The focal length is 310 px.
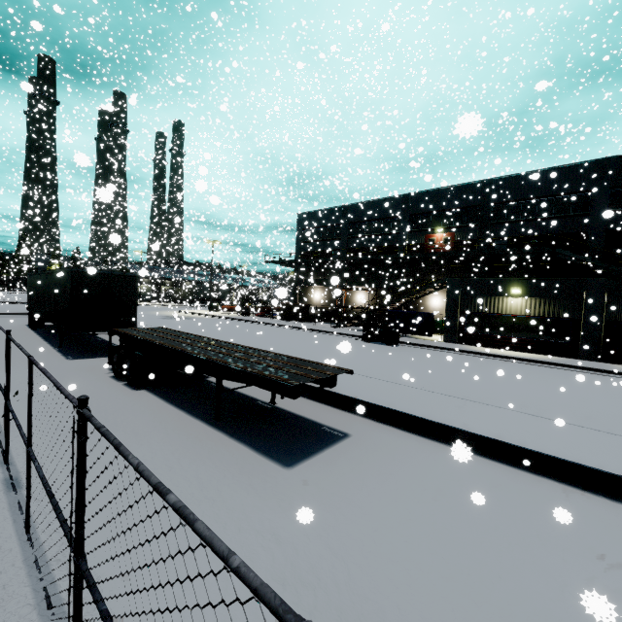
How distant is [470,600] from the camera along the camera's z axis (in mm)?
3477

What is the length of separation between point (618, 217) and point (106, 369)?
34883 millimetres

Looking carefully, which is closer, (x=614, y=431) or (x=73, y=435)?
(x=73, y=435)

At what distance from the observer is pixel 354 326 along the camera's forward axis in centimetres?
3594

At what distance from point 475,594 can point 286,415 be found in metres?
5.66

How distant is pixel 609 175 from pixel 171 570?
3458 centimetres

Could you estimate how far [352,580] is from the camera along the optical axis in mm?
3600

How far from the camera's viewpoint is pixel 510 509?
507cm

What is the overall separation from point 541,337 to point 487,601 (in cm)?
2153

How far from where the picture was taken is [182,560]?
135 inches

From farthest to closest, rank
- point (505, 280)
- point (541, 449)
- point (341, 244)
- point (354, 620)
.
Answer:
point (341, 244) > point (505, 280) > point (541, 449) > point (354, 620)

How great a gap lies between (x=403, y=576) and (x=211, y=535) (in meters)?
3.85

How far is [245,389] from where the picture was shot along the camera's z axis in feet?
35.3

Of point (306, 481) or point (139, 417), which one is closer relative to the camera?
point (306, 481)

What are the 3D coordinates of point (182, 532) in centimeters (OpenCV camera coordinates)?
(-159, 273, 384)

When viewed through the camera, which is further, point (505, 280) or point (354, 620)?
point (505, 280)

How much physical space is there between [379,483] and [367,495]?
449 mm

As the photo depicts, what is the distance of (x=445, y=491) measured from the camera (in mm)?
5477

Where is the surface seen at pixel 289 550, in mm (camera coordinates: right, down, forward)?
(-268, 2941, 3818)

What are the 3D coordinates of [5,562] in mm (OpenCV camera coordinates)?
(-3085, 2535, 3139)

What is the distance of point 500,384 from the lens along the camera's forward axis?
41.4 ft

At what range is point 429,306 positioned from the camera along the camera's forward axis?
108 feet

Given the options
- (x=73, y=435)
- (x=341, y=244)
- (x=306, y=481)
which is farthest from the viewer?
(x=341, y=244)
